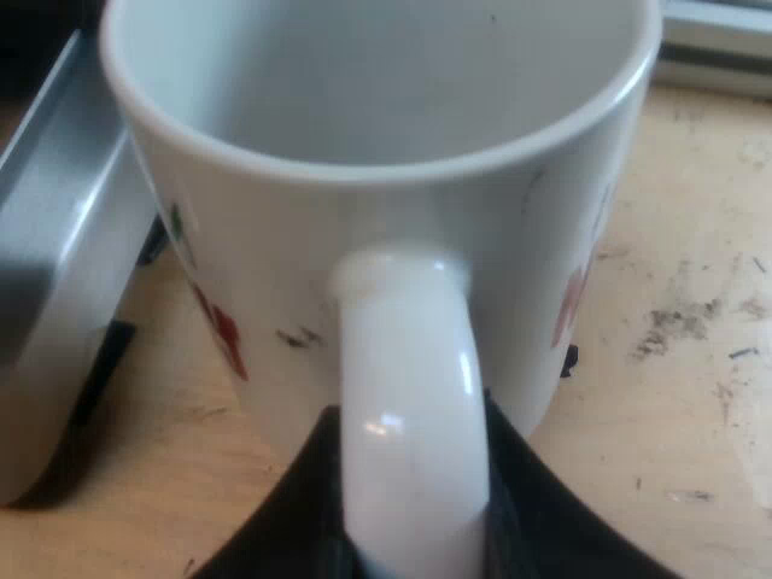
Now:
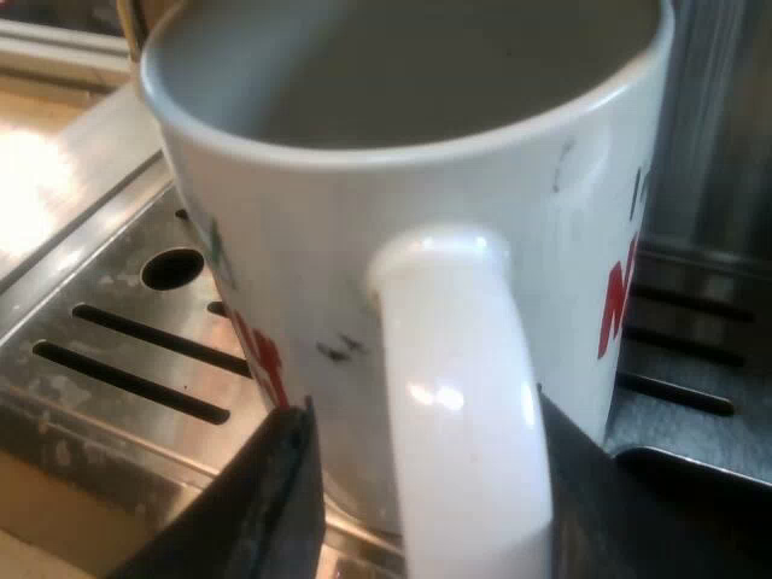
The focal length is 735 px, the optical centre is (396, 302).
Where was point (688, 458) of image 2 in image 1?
out of view
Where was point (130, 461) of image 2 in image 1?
out of view
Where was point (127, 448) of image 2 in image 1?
out of view
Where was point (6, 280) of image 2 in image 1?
out of view
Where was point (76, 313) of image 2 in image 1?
out of view
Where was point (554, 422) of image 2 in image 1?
on the gripper
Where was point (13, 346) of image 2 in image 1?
out of view
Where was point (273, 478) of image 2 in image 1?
on the gripper
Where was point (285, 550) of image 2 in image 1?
on the gripper
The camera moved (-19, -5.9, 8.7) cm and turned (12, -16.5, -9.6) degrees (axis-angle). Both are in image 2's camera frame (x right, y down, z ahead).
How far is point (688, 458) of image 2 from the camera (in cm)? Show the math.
In image 1: out of view, so can't triangulate
Depth ≈ 16.3 cm
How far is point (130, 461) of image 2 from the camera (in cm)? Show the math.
In image 1: out of view, so can't triangulate
Depth ≈ 17.7 cm
